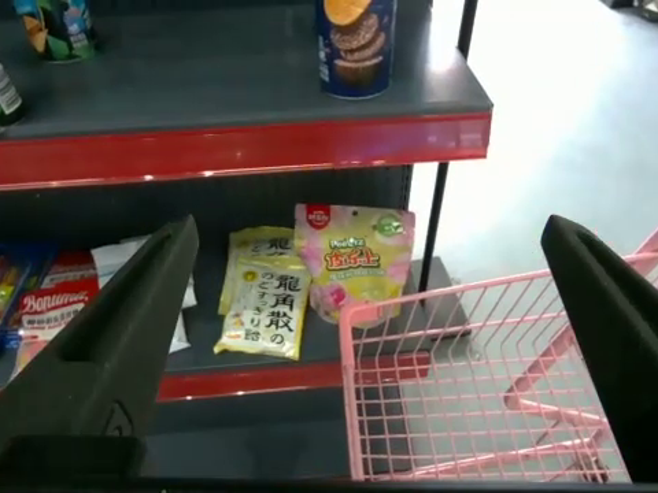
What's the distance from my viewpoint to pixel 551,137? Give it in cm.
200.9
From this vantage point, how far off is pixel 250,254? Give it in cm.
82.0
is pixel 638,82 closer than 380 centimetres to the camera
yep
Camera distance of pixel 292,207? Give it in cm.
86.5
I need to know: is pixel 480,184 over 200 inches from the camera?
nope
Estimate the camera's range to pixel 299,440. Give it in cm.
100.3
